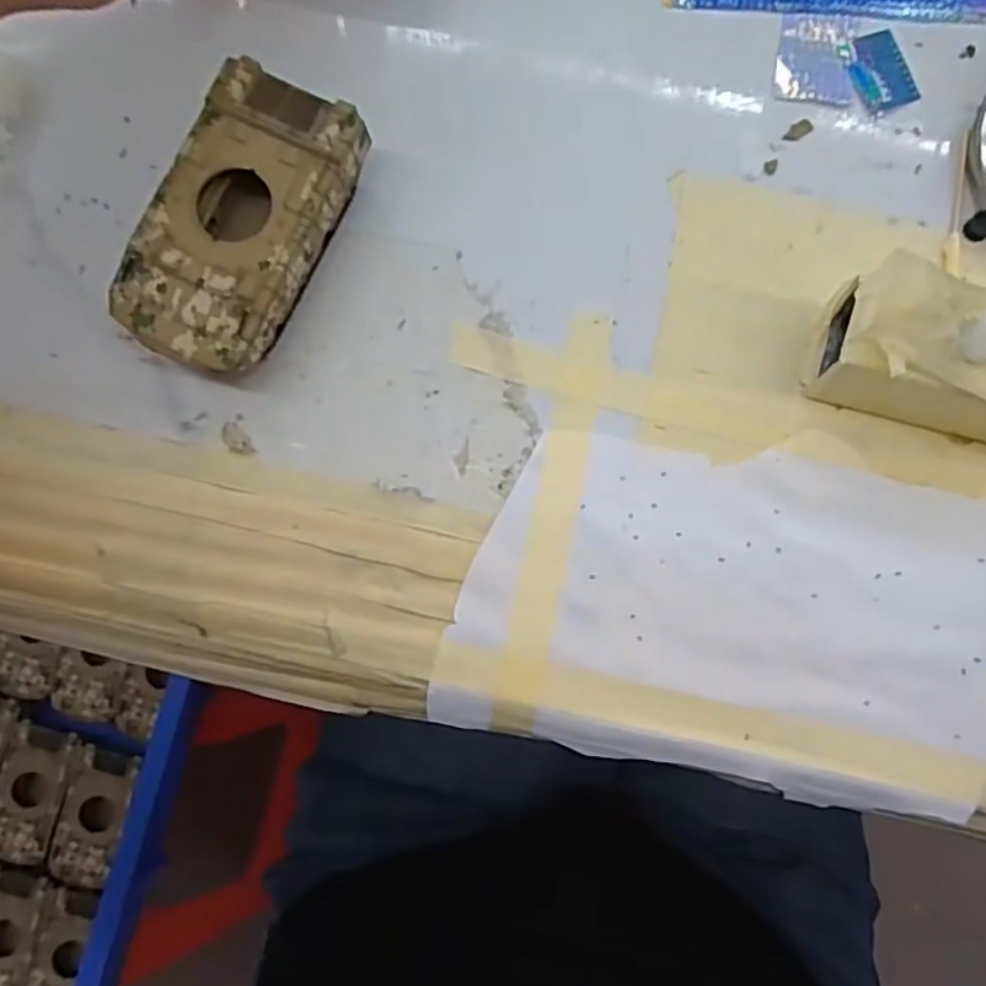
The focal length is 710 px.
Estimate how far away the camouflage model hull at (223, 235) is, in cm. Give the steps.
Endpoints: (305, 90), (164, 357)
Real span: about 10.3 cm
Span in the image = sqrt((305 - 164)^2 + (357 - 90)^2) = 302 px
Distance from the camera = focal length * real span / span in the image = 710 * 10.3 / 302 = 24.2 cm
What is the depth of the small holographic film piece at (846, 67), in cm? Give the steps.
Endpoints: (774, 69), (920, 92)
Real span: about 5.3 cm
Span in the image = sqrt((920 - 774)^2 + (92 - 69)^2) = 148 px
Distance from the camera = focal length * real span / span in the image = 710 * 5.3 / 148 = 25.4 cm
